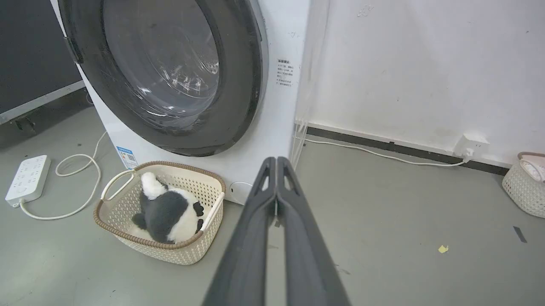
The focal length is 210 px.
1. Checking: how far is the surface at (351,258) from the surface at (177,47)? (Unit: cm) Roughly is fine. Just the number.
70
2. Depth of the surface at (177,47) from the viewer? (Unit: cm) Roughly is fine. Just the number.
46
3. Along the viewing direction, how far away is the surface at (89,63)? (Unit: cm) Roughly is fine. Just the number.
48
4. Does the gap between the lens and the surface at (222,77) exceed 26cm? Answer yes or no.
Yes.
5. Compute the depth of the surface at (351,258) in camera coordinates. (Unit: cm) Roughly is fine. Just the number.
58
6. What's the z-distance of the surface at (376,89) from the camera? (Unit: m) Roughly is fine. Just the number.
0.83
